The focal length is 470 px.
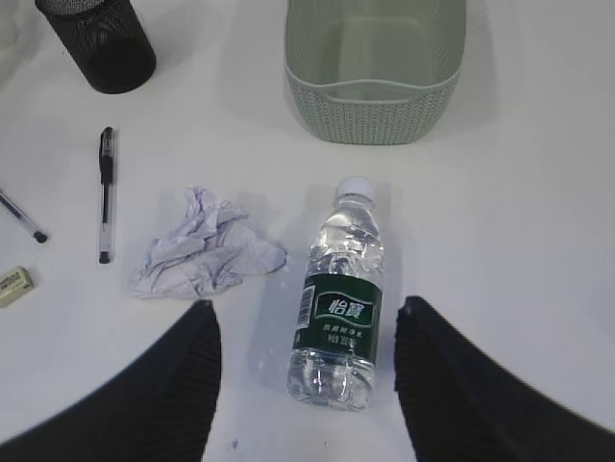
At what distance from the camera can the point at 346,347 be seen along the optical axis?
31.4cm

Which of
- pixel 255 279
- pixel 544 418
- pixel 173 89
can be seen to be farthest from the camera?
pixel 173 89

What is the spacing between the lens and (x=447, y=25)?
465 millimetres

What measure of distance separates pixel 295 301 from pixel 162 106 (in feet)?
0.866

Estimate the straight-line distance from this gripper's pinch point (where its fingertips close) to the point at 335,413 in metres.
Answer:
0.259

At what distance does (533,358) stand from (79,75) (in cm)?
53.6

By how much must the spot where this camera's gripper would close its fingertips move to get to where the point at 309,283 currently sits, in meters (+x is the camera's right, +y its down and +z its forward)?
(0.002, 0.026, 0.227)

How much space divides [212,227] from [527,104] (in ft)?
1.067

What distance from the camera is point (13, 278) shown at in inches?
16.16

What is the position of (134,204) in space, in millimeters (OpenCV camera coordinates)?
(-167, -8, 451)

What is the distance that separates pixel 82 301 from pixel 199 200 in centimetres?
13.7

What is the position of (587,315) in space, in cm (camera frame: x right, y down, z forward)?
(21.4, 7.8, 36.5)

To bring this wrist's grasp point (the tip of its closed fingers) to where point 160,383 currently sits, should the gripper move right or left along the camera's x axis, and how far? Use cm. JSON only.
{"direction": "left", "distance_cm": 2.4}

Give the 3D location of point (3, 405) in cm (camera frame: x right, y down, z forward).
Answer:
(-24.1, 15.1, 37.3)

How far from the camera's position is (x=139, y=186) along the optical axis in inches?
18.14

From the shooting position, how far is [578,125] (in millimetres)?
448

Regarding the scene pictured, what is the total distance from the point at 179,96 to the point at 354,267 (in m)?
0.293

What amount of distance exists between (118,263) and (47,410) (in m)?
0.125

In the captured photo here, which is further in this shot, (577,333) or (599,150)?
(599,150)

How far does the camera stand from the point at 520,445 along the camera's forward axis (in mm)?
62

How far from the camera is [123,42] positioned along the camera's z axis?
1.556 feet

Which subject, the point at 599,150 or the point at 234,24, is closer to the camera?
the point at 599,150

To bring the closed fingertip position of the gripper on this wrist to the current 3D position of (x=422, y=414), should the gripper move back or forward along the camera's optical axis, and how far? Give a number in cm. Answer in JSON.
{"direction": "back", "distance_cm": 2.3}

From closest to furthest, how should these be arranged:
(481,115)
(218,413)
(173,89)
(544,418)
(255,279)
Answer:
(544,418)
(218,413)
(255,279)
(481,115)
(173,89)

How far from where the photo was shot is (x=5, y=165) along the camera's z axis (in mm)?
487

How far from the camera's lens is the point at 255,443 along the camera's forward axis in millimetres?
344
